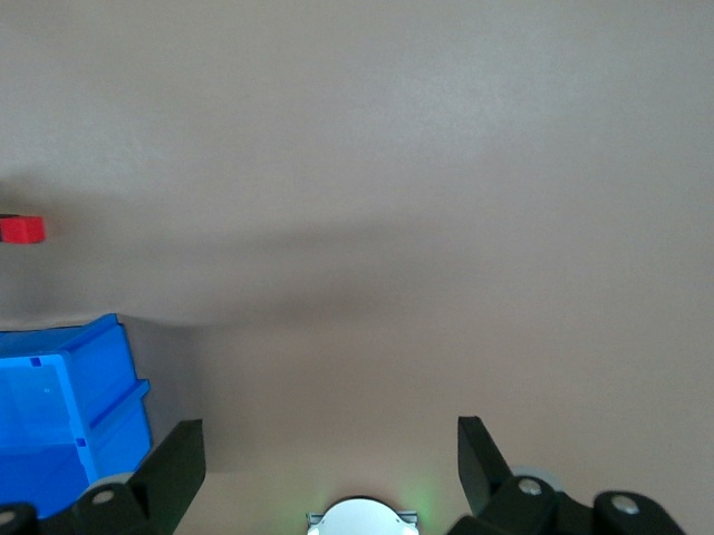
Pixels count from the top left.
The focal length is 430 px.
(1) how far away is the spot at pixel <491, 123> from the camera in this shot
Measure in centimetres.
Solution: 55.1 centimetres or so.
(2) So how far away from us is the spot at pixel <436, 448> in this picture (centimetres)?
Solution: Roughly 67.7 centimetres.
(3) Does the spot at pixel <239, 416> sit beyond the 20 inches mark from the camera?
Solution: Yes.
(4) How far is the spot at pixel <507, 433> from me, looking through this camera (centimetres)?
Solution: Around 65.9 centimetres.
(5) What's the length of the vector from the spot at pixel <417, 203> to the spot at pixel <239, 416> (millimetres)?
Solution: Roughly 440 millimetres in a straight line.
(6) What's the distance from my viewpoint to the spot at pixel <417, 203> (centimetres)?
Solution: About 58.5 centimetres.
